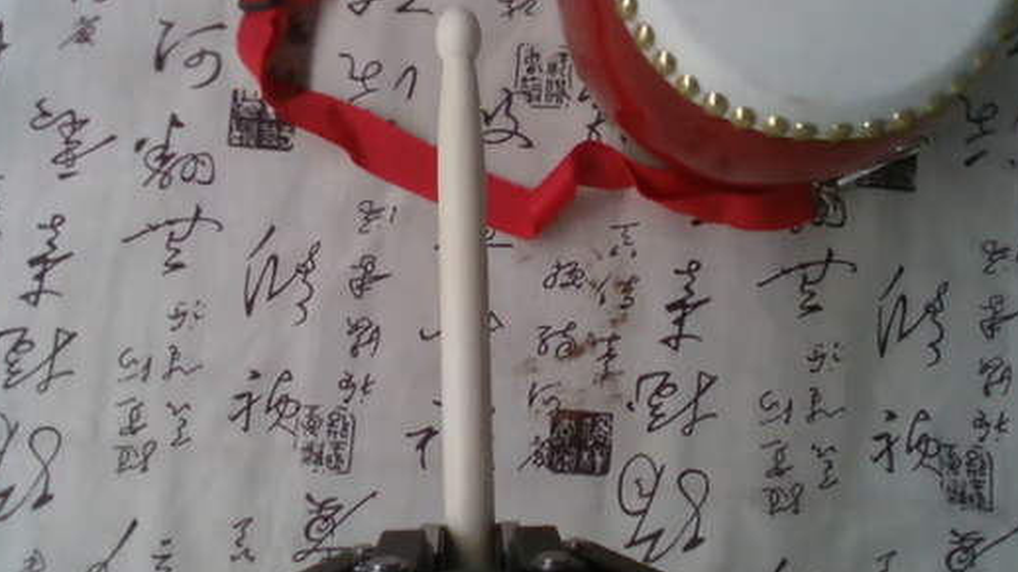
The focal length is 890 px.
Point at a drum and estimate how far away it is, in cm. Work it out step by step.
Pixel: (775, 59)
Edge pixels: (576, 66), (985, 66)
Span in pixels = 985 - 576 = 409 px
Actual span ≈ 15.7 cm
Distance = focal length × actual span / span in pixels = 890 × 15.7 / 409 = 34.2 cm
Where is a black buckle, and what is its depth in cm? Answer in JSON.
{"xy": [268, 4], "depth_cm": 41.6}
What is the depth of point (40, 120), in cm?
42.8
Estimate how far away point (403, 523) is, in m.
0.419
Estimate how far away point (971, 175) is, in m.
0.439
